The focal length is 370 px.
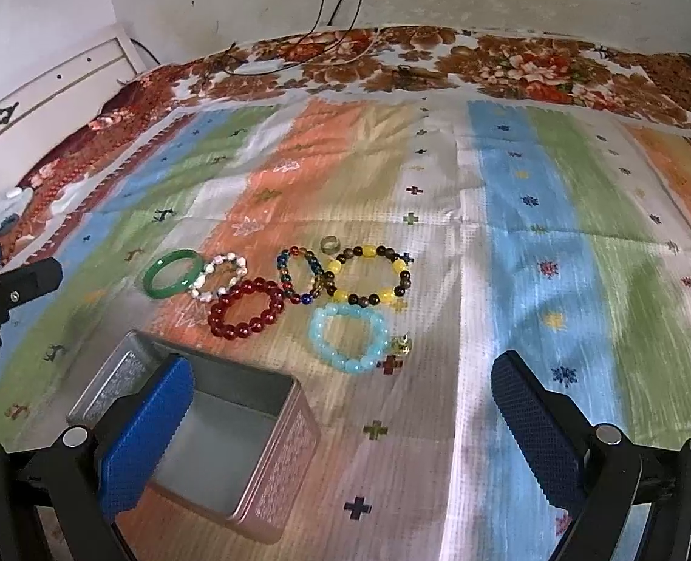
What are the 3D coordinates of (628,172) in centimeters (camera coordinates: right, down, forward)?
(42.6, -15.5, 42.5)

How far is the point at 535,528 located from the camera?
168 millimetres

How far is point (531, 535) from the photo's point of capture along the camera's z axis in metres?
0.166

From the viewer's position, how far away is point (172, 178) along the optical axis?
0.541 metres

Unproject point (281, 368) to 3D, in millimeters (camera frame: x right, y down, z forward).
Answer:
(-50, 70, 285)

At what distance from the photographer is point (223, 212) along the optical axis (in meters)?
0.452

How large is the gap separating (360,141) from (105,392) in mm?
484

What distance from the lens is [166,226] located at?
1.463 feet

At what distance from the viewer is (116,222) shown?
472 mm

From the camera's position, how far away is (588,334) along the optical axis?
26.5cm

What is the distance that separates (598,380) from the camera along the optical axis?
0.234 m

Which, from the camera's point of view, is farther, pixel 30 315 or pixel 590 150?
pixel 590 150

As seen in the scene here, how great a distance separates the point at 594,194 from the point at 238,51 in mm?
1056

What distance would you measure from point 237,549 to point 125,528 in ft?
0.283

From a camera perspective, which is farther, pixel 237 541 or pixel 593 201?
pixel 593 201

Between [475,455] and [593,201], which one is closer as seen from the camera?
[475,455]

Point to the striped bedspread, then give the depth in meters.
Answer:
(561, 237), 0.344 meters

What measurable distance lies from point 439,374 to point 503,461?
81 millimetres
